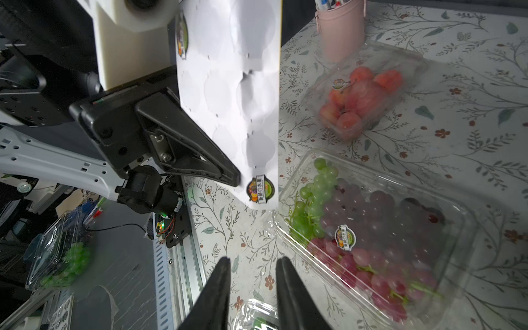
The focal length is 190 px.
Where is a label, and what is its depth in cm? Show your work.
Position in the image: (345, 236)
Edges: (338, 246), (350, 229)
Size in the image = sqrt((350 - 338)^2 + (246 - 229)^2) = 21 px
Actual size: about 2.2 cm
Distance from the camera = focal length * actual size / size in the image = 190 * 2.2 / 21 = 19.9 cm
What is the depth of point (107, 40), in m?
0.108
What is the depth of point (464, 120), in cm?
27.8
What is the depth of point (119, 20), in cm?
8.9
